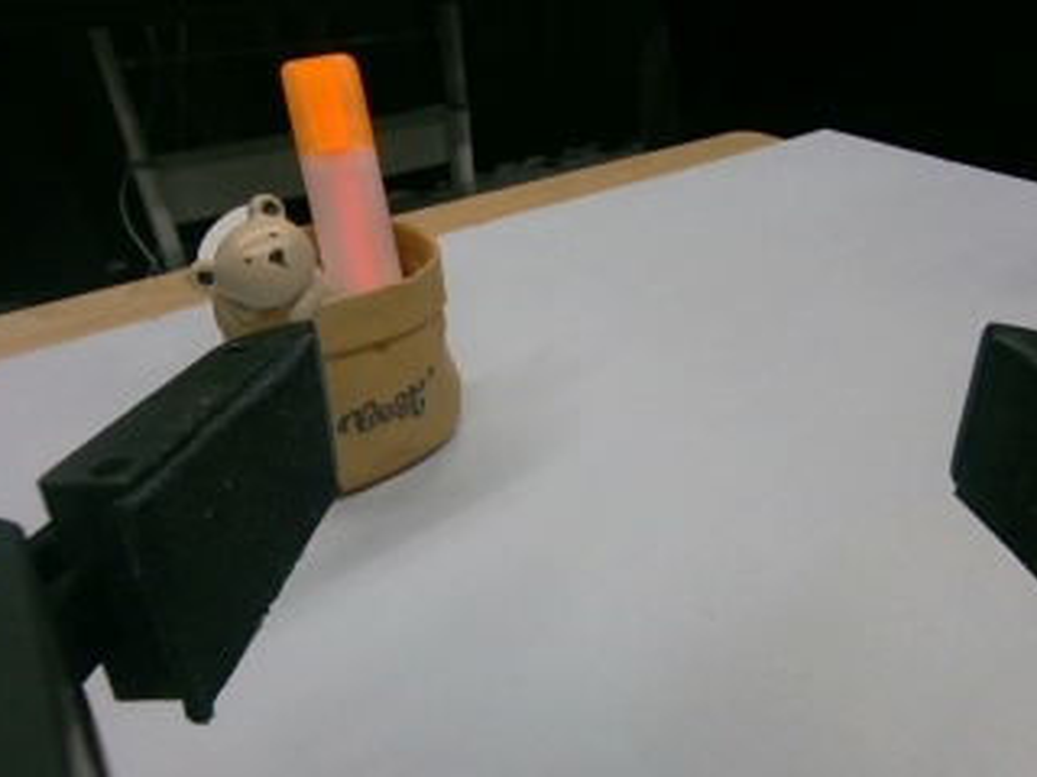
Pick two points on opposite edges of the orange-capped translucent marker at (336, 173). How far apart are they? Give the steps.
True span ≈ 2.4 cm
Edges: (306, 180), (376, 166)
Apparent span = √((376 − 306)² + (180 − 166)²) = 71 px
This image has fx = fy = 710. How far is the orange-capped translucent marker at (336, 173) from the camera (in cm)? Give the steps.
Depth = focal length × true span / apparent span = 710 × 2.4 / 71 = 24.0 cm
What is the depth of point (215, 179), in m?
1.57
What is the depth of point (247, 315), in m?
0.21
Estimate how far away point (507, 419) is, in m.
0.30
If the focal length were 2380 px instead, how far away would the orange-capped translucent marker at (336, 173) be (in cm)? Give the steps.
Depth = focal length × true span / apparent span = 2380 × 2.4 / 71 = 80.5 cm
